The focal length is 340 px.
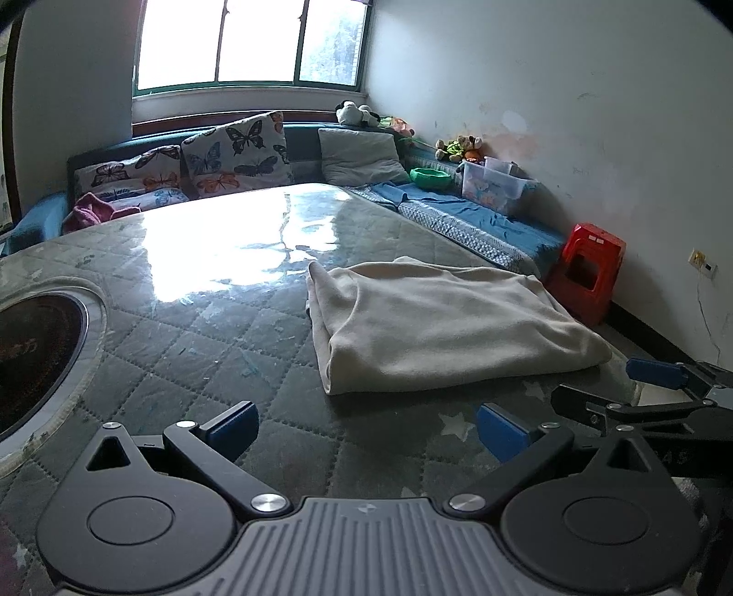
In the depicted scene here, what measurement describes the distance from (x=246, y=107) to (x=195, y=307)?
8.592ft

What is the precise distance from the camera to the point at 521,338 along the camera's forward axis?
0.27 m

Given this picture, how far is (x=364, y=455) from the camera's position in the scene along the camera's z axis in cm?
19.4

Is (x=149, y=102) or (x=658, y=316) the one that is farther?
(x=149, y=102)

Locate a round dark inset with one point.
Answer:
[37,353]

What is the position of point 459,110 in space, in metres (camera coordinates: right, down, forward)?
(0.647, -1.517, 2.032)

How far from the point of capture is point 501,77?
5.499ft

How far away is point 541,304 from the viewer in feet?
1.06

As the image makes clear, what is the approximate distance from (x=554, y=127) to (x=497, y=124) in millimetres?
421

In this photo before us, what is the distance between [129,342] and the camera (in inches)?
9.33

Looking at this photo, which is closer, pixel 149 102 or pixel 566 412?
pixel 566 412

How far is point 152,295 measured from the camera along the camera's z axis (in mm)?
294

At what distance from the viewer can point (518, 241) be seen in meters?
1.48

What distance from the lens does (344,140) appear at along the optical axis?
1.97 m

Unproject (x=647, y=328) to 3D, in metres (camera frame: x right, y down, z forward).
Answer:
(1.598, 0.034, 1.471)

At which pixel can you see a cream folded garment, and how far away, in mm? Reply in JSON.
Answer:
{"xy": [449, 330], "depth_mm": 270}

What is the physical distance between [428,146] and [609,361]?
7.562ft

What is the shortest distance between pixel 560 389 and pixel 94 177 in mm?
1928

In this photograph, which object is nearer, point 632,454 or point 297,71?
point 632,454
